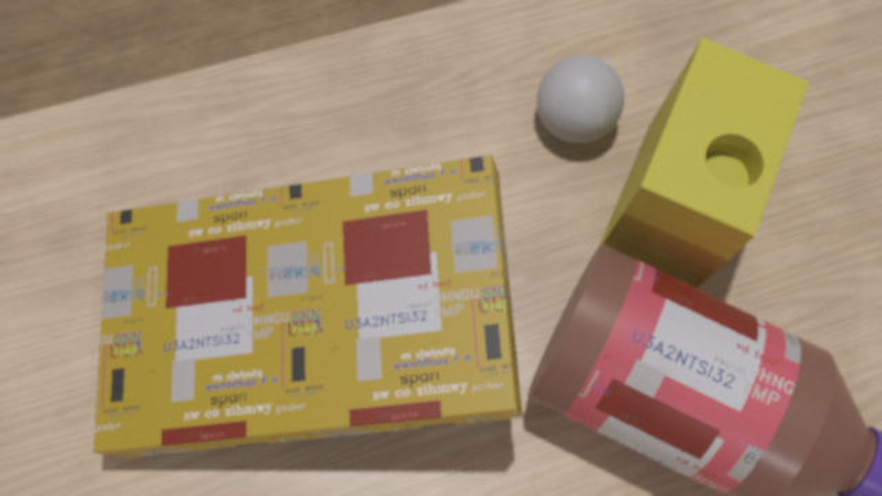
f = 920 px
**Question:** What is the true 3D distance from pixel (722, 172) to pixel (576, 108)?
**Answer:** 2.8 in

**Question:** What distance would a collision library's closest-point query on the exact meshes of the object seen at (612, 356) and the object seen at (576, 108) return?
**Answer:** 2.3 in

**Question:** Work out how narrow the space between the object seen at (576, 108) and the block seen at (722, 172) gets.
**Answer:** 0.6 in

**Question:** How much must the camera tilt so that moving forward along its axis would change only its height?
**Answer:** 20°

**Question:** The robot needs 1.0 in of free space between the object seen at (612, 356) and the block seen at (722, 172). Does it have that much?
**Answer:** no

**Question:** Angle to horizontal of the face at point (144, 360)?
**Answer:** 16°

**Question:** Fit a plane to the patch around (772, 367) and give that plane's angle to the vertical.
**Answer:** 78°

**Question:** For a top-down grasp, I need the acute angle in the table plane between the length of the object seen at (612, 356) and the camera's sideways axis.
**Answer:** 26°

